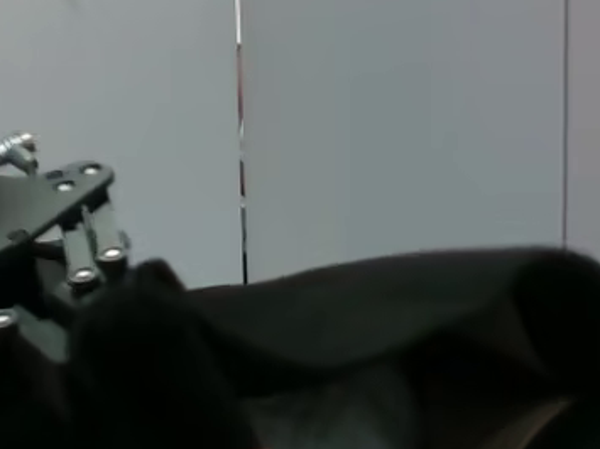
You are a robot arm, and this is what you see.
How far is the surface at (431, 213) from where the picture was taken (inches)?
It's roughly 29.6 inches from the lens.
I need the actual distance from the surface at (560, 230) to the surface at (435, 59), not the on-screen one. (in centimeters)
Best guess: 15.8 centimeters.
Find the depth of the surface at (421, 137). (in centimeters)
Close to 75.4 centimeters.
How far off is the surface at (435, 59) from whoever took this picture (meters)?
About 0.736 meters.
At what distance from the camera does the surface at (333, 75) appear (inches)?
Estimated at 32.7 inches.
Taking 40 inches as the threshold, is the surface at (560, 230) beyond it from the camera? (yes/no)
no
